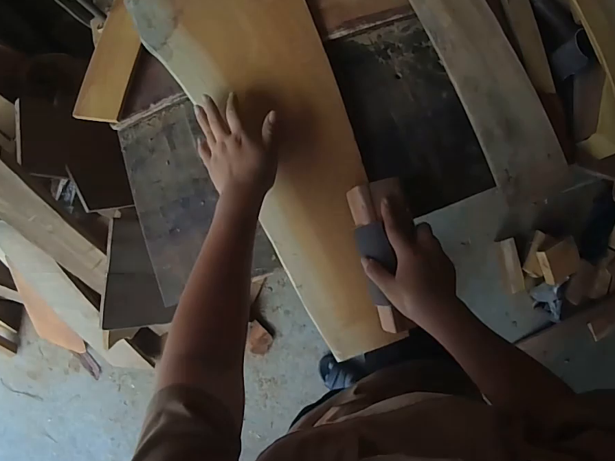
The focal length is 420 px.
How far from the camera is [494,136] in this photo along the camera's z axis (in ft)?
1.61

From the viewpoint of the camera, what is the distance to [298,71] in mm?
539

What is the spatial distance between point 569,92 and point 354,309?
1.572ft

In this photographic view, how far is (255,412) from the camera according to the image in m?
1.29

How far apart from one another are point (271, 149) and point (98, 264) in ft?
2.13

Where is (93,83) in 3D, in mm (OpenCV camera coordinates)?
(-322, -222, 553)

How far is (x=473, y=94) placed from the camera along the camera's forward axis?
0.49 m

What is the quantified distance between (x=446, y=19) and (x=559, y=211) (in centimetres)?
101.0

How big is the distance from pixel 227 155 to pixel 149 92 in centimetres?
19.5

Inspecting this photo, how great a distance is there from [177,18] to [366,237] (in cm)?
41.0

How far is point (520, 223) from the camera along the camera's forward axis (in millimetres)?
1278

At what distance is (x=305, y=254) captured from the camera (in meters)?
0.53

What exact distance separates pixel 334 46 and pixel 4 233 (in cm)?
85.4

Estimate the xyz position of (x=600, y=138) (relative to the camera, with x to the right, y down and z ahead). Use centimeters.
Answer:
(40.0, -12.2, 46.4)

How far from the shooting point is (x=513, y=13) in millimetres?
499

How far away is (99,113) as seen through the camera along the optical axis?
55.4 cm

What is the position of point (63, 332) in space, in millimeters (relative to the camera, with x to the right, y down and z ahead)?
(-798, 338, 1192)

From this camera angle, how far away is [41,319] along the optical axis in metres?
1.16
